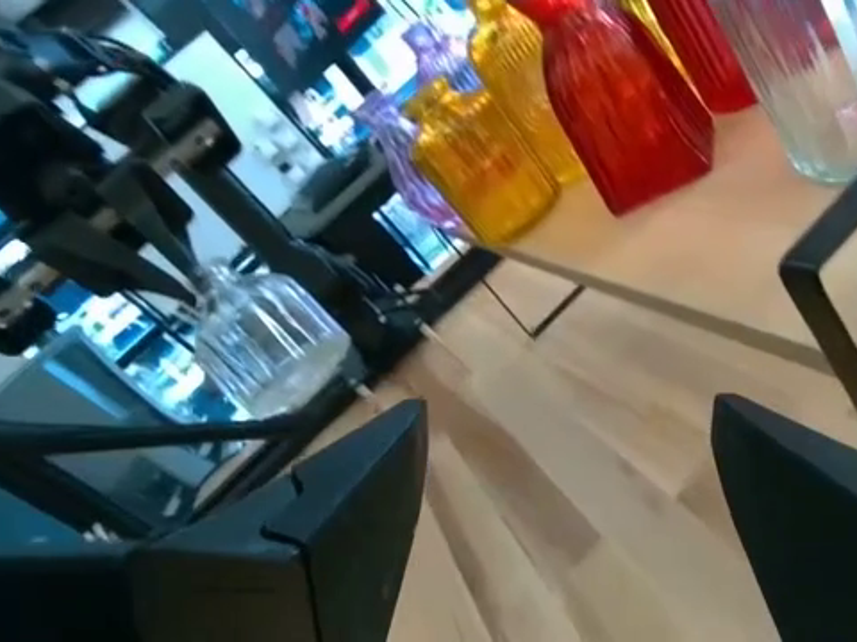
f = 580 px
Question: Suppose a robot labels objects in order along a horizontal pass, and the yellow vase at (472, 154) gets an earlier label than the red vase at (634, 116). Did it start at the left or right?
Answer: left

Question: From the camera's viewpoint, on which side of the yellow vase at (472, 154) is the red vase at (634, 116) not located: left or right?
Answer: left

